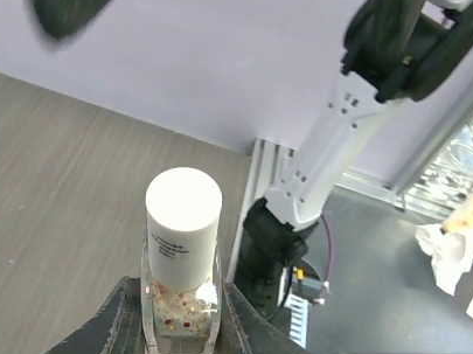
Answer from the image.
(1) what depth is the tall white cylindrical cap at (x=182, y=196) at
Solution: roughly 3.7 inches
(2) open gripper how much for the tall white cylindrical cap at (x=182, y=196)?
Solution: roughly 0.5 inches
